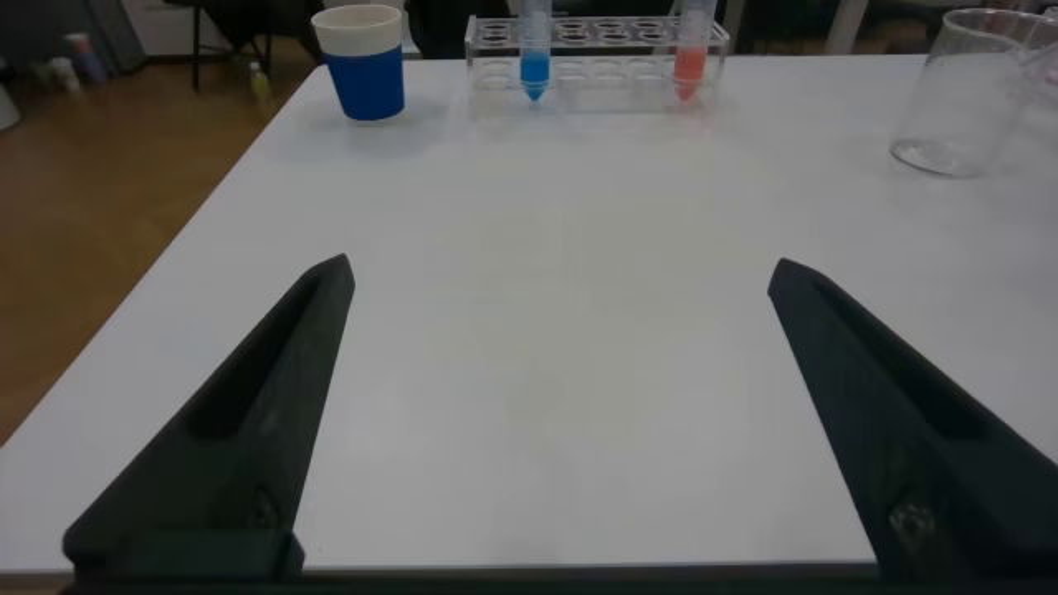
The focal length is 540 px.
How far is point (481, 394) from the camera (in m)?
0.274
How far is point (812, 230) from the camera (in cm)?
37.5
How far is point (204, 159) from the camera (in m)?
1.960
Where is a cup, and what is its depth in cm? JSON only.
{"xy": [357, 30], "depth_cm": 43.5}
